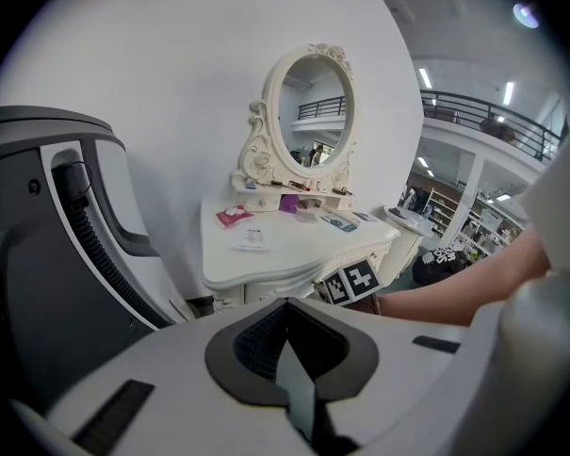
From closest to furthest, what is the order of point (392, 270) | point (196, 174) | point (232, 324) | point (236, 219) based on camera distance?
point (232, 324)
point (236, 219)
point (196, 174)
point (392, 270)

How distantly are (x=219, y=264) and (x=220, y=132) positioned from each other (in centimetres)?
47.7

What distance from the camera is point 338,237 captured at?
48.6 cm

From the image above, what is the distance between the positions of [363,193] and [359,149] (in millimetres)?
366

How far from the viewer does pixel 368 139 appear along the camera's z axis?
2.535 ft

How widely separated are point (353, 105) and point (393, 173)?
91.1cm

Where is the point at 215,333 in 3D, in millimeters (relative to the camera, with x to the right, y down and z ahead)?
(-36, 54, 59)

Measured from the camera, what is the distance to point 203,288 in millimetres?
769

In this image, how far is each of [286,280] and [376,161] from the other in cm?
111.7

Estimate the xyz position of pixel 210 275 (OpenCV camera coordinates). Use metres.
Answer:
(-0.140, 0.089, 0.242)

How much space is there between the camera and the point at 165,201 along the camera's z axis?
457mm

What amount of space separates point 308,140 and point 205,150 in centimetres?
47.7

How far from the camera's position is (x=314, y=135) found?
644 millimetres

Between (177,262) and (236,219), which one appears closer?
(236,219)

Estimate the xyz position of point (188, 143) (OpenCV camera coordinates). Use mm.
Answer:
(-342, -304, 410)

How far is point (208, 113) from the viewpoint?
38.9 centimetres

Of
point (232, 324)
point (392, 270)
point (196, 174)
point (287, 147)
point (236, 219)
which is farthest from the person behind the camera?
point (392, 270)

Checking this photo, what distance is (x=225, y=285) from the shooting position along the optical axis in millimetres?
242

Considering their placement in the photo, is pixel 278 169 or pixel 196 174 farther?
pixel 278 169

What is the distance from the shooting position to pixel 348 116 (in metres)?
0.639

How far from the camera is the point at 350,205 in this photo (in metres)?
0.801

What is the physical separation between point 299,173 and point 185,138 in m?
0.499

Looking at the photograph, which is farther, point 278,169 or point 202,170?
point 278,169
